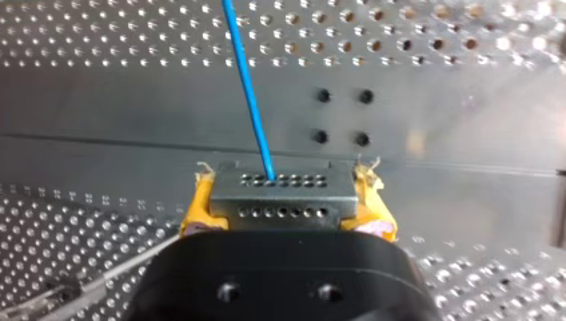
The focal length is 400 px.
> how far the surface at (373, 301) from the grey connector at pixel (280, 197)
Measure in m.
0.05 metres.
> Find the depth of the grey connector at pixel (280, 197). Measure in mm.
117 millimetres.
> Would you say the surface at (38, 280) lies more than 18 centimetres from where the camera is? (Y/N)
Y.
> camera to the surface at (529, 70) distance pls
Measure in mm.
251 millimetres.
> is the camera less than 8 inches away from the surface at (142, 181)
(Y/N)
N.
